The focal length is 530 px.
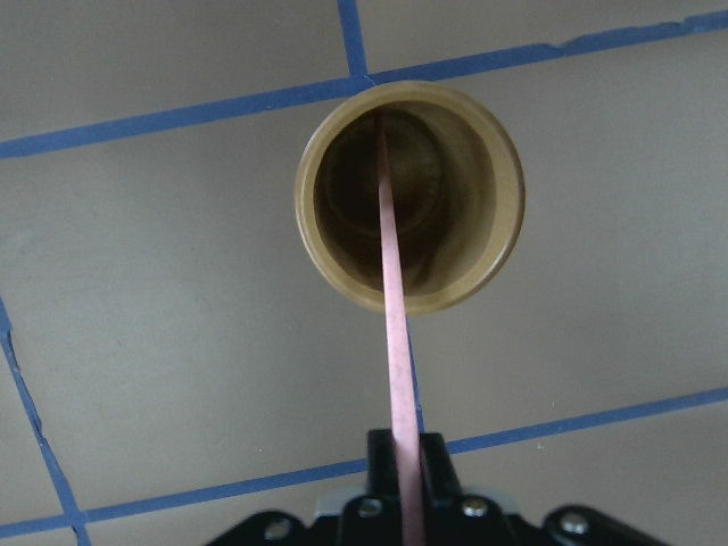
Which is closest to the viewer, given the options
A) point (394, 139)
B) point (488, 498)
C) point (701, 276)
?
point (488, 498)

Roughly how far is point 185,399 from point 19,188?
0.157m

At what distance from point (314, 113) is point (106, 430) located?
0.240 metres

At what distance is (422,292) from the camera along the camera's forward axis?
0.741ft

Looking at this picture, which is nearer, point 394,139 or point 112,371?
point 394,139

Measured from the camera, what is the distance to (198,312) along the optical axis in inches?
12.71

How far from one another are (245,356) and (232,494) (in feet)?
0.332

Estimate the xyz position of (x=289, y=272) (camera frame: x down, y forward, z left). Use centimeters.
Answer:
(0.0, 31.9, 4.6)

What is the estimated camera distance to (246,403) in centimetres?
34.0

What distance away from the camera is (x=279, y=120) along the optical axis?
296 mm

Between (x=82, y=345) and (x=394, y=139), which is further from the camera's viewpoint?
(x=82, y=345)

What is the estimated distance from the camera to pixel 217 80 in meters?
0.289

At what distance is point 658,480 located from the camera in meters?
0.373

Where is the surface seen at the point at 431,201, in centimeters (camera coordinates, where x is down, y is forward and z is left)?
(-3.7, 27.5, -3.4)

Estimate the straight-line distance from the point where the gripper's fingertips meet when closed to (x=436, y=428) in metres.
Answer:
0.201

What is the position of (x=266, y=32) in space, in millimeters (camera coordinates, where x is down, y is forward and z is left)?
(-129, 284, 54)

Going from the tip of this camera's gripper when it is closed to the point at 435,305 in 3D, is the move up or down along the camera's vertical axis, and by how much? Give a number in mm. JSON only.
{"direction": "up", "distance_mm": 44}

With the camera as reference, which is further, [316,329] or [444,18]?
[316,329]

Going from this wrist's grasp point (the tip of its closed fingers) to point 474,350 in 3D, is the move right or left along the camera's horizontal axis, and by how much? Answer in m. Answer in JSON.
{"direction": "right", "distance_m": 0.058}

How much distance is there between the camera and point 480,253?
222mm

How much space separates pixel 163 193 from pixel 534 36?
0.226 meters

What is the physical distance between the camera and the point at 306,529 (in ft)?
0.368

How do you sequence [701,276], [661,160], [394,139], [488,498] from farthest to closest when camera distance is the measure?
[701,276]
[661,160]
[394,139]
[488,498]

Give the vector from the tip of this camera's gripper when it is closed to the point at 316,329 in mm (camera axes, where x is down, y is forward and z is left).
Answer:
(-23, 170, 43)

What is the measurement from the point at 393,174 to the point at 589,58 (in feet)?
0.432

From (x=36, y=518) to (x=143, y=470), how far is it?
83mm

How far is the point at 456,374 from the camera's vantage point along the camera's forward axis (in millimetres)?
343
